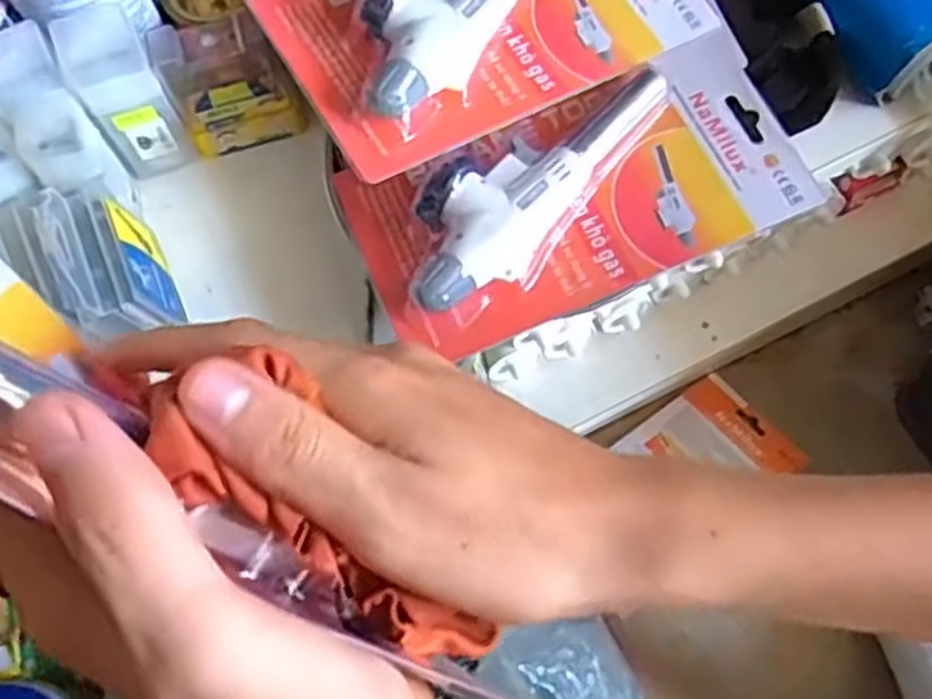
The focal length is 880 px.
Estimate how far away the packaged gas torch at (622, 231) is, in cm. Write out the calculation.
Edge pixels: (369, 278), (772, 116)
Real span ≈ 21.4 cm
Span in pixels = √((772 - 369)² + (278 - 116)²) = 434 px
Distance = focal length × real span / span in pixels = 880 × 21.4 / 434 = 43.4 cm
